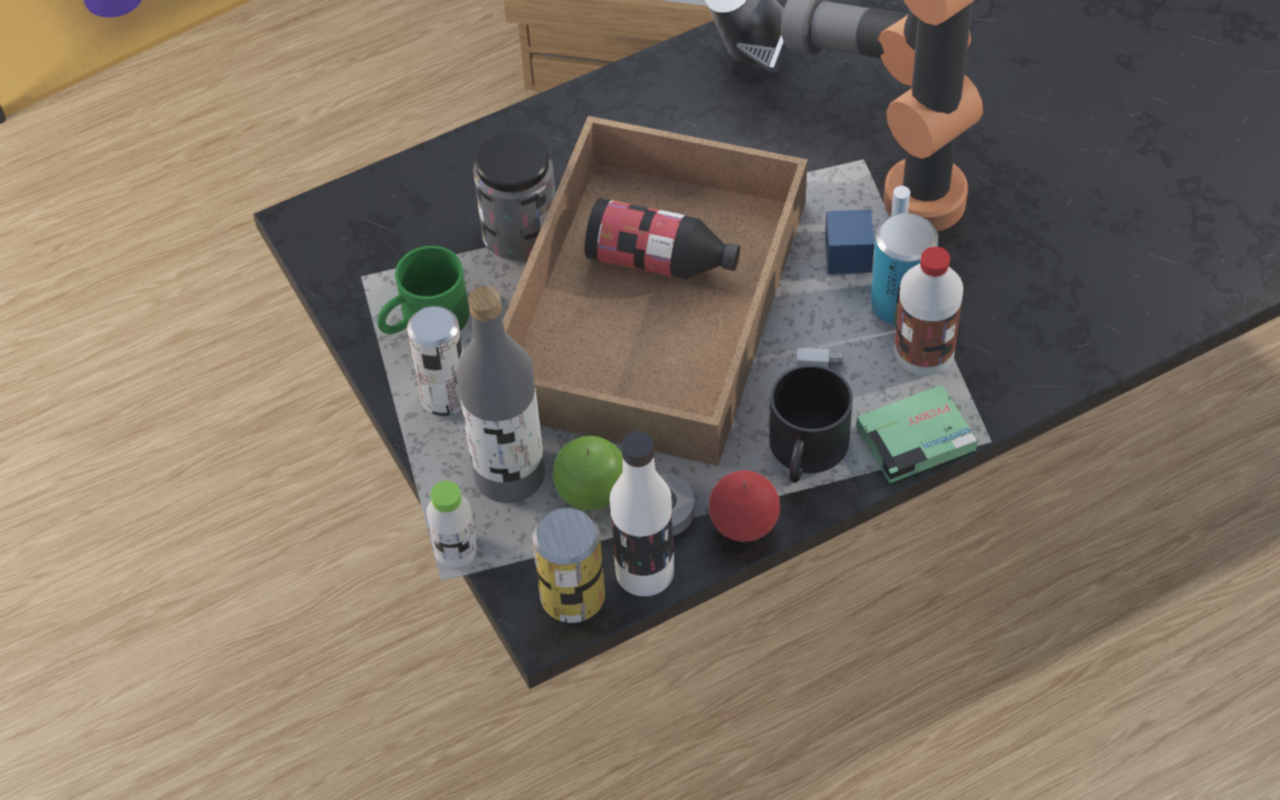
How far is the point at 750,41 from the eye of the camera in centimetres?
262.4

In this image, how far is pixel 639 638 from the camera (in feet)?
9.95

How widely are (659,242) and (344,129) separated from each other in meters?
1.27

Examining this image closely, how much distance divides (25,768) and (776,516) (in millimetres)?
1225

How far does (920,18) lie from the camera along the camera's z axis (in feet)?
7.51

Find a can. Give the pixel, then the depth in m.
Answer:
(436, 359), 2.322 m

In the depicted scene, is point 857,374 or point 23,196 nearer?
point 857,374

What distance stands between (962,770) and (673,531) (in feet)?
2.60

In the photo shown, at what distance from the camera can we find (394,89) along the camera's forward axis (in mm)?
3647

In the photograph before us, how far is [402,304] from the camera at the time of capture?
2.45 metres

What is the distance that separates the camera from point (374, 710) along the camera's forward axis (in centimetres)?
298.3

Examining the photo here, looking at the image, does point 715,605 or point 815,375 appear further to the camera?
point 715,605

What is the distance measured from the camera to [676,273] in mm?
2475

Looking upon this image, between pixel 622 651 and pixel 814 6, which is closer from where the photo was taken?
pixel 814 6

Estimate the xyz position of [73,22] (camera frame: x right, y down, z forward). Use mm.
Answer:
(-954, -636, 3744)

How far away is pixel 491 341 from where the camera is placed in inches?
84.70

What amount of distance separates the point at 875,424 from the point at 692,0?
1184mm

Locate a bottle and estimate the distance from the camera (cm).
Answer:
[641, 520], 215.9 cm

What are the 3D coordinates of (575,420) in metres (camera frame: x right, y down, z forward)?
(-0.069, 0.022, 2.372)
